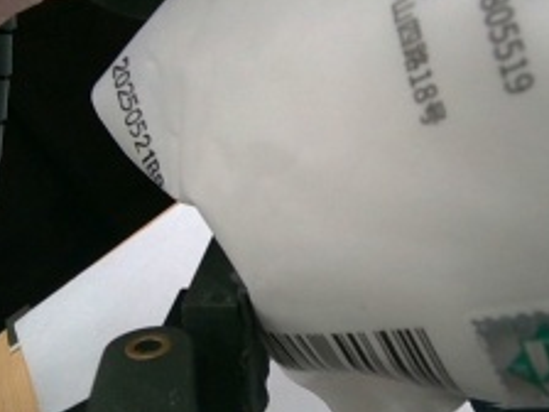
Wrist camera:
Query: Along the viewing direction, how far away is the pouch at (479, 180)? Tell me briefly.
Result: About 5.3 cm from the camera.
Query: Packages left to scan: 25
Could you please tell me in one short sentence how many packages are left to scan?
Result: There are 25 packages left to scan.
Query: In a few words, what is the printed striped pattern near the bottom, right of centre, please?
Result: A barcode
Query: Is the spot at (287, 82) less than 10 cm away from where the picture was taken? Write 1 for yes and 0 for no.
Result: 1
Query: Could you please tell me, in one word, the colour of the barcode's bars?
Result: Black
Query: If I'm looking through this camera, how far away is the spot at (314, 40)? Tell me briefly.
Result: 6.1 cm, roughly.
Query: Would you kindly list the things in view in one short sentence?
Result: There is a white printed package with a barcode, a dark gripper, and a white sheet-like surface with a light brown edge.
